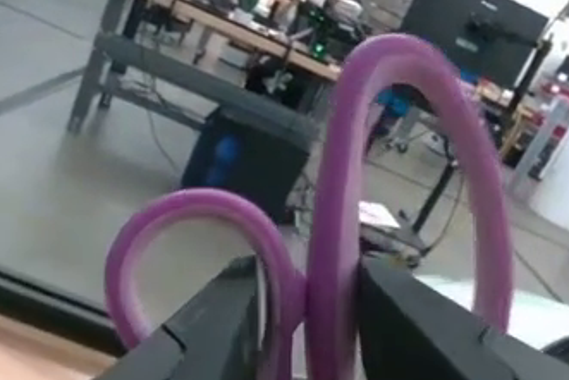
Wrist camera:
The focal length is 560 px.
Using the gripper's own axes, the move from the fingertips to the scissors is 0.6 in right, 1.6 in up and 0.8 in forward.
